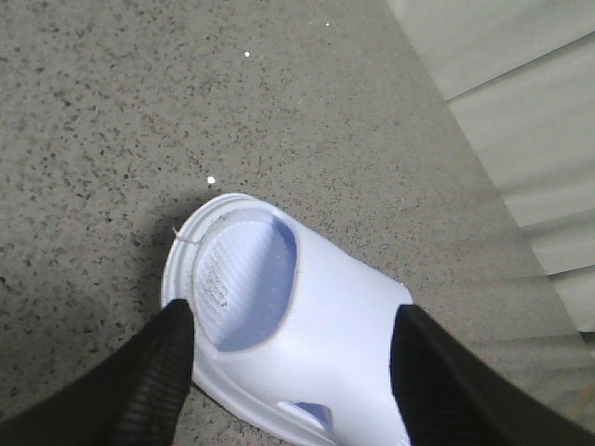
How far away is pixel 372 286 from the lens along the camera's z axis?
236 mm

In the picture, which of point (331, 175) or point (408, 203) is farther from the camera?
point (408, 203)

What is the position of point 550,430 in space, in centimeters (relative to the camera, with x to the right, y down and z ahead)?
(3.6, 3.3, 6.7)

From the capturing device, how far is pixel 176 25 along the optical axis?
0.811 feet

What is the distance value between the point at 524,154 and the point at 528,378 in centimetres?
28.9

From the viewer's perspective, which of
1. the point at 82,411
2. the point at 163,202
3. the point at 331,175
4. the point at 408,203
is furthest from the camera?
the point at 408,203

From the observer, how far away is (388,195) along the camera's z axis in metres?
0.391

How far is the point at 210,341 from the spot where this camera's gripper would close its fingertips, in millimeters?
75

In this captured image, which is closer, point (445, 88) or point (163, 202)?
point (163, 202)

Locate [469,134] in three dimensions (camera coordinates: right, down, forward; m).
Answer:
(0.232, -0.095, 0.626)

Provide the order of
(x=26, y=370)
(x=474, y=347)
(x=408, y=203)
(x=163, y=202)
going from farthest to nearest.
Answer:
(x=474, y=347)
(x=408, y=203)
(x=163, y=202)
(x=26, y=370)

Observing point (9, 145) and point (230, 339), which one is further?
point (230, 339)

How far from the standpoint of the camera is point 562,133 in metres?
0.595

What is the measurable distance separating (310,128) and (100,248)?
0.182 m

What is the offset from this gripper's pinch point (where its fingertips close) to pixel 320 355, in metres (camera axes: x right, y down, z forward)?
(0.010, 0.031, 0.079)

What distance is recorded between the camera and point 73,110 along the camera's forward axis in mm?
188

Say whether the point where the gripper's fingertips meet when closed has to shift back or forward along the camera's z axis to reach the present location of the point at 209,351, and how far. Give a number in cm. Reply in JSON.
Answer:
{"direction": "forward", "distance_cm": 6.0}

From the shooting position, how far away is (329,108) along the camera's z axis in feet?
1.155

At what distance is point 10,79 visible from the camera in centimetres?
17.2

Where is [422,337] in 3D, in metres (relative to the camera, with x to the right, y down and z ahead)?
(0.026, 0.028, 0.095)

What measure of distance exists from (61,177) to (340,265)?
0.423 feet

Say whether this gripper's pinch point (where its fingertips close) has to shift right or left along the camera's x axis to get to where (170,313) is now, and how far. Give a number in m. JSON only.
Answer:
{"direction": "left", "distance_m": 0.027}

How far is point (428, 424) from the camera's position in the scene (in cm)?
9.2

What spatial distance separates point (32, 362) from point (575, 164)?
67.1cm

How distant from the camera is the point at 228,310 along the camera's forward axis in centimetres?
19.9

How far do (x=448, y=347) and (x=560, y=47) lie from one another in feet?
1.778

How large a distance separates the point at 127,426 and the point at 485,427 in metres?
0.053
